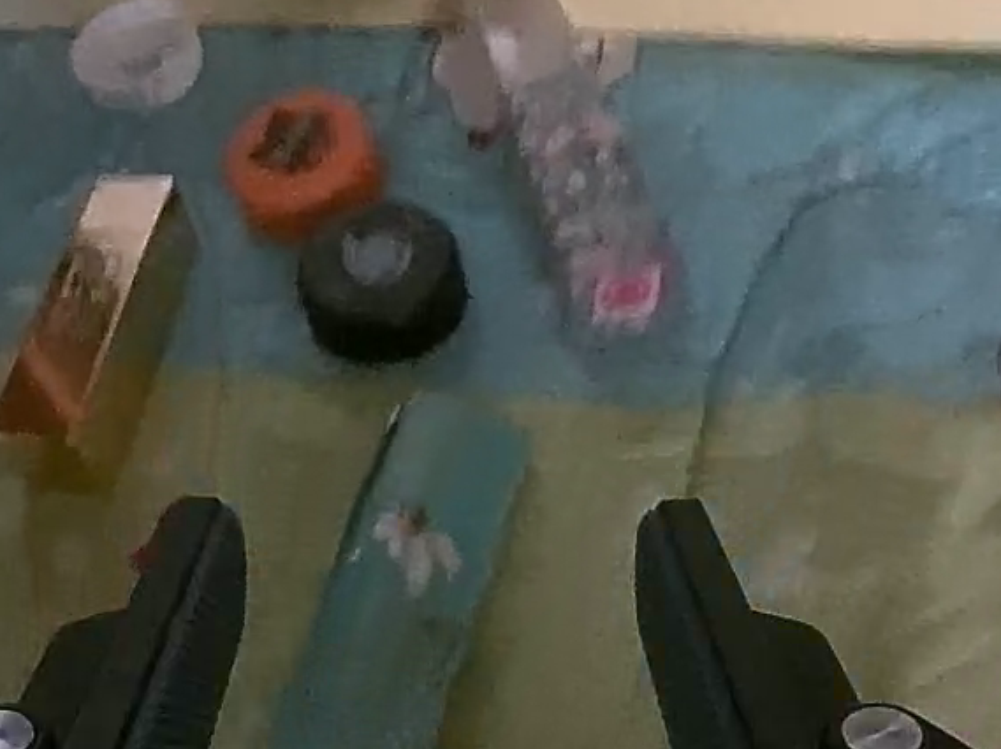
1. Is the black cap at (x=382, y=276) wider than 0.01 metres in width?
1. Yes
2. No
1
2. hey, in this photo is the gold box at (x=95, y=329) on the left or right side of the long teal box at (x=394, y=637)?
1. right
2. left
2
3. Which direction, right or left, gets the black cap at (x=382, y=276) over to the gold box at (x=95, y=329)?
1. right
2. left
2
